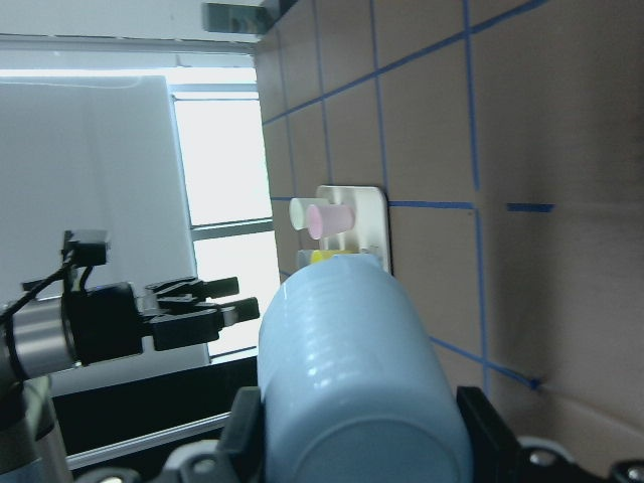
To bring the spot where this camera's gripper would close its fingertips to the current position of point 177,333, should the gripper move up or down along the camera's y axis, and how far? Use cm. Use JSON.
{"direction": "down", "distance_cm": 2.3}

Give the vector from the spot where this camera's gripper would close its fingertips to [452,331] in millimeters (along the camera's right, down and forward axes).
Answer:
(194, 93, 607)

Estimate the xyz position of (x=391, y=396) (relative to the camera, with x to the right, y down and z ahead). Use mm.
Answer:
(16, 40, 116)

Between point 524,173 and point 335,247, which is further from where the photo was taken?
point 335,247

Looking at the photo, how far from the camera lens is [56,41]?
1246 millimetres

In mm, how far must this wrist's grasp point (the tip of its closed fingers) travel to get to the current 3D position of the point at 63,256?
380

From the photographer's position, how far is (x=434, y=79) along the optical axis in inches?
28.26

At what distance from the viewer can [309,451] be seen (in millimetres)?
116

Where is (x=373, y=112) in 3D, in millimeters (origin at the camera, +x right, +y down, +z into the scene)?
(88, -241, 885)

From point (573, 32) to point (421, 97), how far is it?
27.6cm

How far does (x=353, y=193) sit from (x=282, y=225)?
50.8cm

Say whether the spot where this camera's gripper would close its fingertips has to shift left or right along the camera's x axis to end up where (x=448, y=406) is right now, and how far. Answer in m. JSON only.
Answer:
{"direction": "right", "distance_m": 0.021}

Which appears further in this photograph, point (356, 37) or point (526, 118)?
point (356, 37)

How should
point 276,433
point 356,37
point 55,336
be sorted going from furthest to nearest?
point 356,37 → point 55,336 → point 276,433

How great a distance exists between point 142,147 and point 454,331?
2.194 metres

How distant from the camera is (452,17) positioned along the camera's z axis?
663 millimetres

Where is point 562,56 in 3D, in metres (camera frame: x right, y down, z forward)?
(0.262, -0.203, 0.517)

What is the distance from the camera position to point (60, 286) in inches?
16.98

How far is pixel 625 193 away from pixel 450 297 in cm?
33.2

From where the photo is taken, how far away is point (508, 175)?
0.612 metres

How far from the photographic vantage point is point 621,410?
1.680 feet

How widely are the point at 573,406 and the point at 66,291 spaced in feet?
1.899

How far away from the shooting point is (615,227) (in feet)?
1.605

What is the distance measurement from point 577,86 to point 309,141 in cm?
75.0

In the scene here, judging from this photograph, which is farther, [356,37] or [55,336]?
[356,37]

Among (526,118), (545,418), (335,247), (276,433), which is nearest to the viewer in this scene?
(276,433)

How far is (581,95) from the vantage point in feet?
1.655
